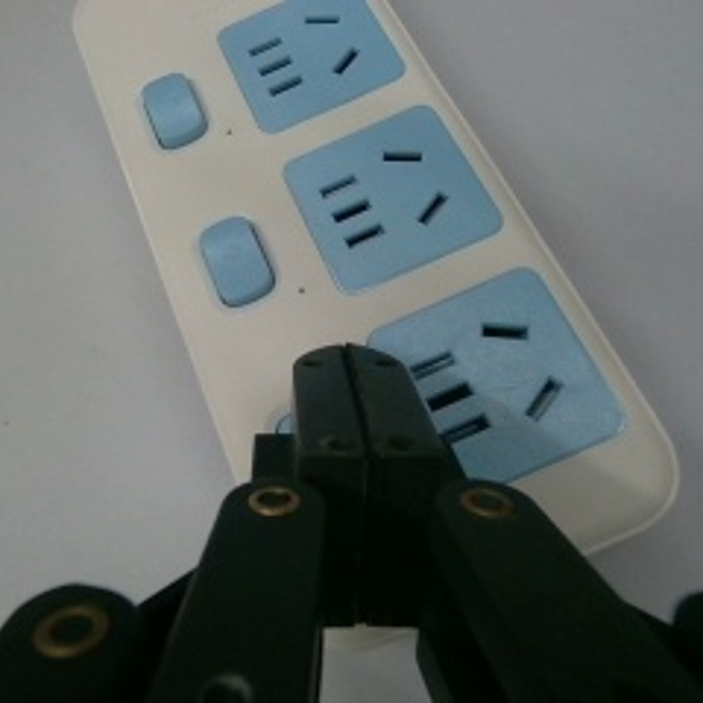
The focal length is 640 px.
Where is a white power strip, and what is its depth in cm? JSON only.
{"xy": [341, 229], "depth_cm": 12.5}
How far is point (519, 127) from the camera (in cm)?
16.0
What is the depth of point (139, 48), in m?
0.15
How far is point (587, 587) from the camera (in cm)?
5.7
